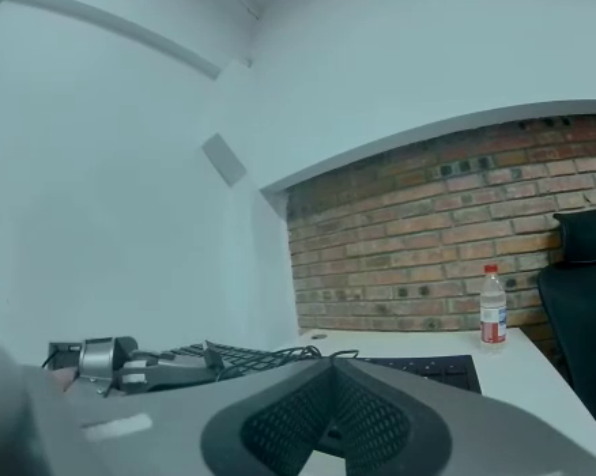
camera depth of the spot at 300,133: 0.872 m.
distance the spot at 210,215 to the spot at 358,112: 0.768 m.
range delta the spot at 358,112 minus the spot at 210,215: -0.251 m.
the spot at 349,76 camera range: 0.744 m.
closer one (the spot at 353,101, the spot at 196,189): The spot at 353,101.
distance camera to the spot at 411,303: 0.661 m.
